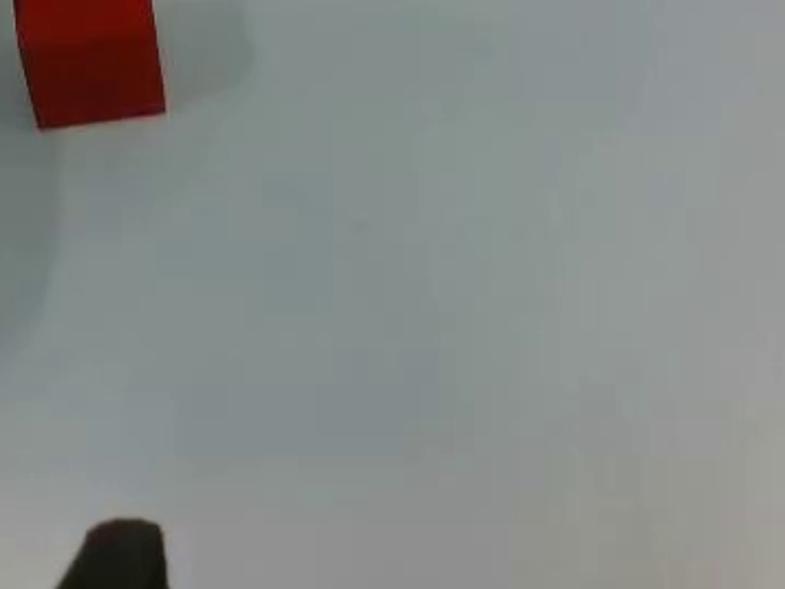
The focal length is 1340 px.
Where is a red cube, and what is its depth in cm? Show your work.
Position in the image: (89, 29)
Edges: (19, 40), (154, 22)
Apparent size = sqrt((154 - 19)^2 + (40 - 22)^2) = 136 px
Real size ≈ 4.8 cm
Distance = focal length * real size / apparent size = 1340 * 4.8 / 136 = 47.3 cm
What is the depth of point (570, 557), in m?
0.404
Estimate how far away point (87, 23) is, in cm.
47.1
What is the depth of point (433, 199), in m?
0.482
